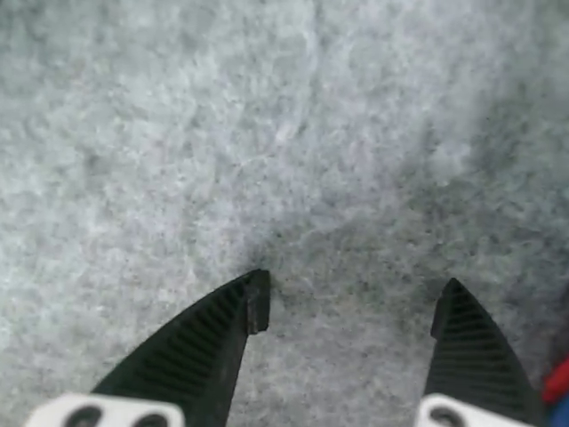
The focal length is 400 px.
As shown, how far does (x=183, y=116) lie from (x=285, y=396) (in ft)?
0.302

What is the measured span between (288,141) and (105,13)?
2.06 inches

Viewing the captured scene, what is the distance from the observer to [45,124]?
0.101 metres

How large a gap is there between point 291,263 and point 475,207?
55 millimetres

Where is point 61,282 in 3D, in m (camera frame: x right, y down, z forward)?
(-0.066, 0.019, 0.115)

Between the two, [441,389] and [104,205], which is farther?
[104,205]

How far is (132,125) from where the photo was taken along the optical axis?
10.2 cm

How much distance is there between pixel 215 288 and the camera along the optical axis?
107 mm

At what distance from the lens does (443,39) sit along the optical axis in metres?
0.100

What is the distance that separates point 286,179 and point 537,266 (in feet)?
0.262

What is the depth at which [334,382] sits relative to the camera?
5.09 inches

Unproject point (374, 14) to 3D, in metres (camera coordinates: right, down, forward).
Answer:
(0.020, -0.048, 0.098)

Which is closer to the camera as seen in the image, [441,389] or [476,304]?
[441,389]

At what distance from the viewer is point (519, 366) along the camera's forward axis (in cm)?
8.3

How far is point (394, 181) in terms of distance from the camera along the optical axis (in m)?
0.110

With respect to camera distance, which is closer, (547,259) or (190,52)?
(190,52)

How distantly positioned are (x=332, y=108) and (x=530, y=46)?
52 mm

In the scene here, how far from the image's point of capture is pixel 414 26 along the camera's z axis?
0.099 m

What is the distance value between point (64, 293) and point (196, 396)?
60 millimetres

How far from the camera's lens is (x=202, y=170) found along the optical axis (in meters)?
0.107

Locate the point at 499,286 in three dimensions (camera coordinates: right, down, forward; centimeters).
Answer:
(6.2, 2.2, 12.2)
